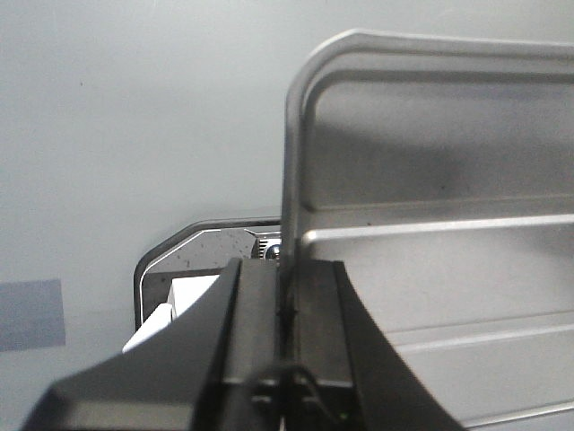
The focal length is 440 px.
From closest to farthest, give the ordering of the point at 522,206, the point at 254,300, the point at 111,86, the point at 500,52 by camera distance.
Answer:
the point at 254,300
the point at 500,52
the point at 522,206
the point at 111,86

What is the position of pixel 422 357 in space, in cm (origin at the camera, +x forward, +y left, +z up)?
(19.3, -6.3, -7.0)

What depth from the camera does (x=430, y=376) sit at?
0.640 feet

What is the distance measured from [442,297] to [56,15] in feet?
3.348

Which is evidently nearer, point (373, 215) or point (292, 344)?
point (292, 344)

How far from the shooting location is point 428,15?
1381mm

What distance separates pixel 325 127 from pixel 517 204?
9.7 centimetres

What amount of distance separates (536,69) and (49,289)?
1.054 m

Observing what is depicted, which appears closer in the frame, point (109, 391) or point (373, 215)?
point (109, 391)

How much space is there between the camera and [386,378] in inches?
3.09

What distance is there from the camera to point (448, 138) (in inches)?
6.47

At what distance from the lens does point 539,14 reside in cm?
157.4

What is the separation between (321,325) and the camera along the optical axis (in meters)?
0.095

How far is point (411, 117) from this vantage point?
6.08 inches

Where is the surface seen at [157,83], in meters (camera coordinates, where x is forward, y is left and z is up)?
(0.864, 0.229, 0.218)

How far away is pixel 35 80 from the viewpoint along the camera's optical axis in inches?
36.15

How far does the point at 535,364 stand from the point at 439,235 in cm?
8.7
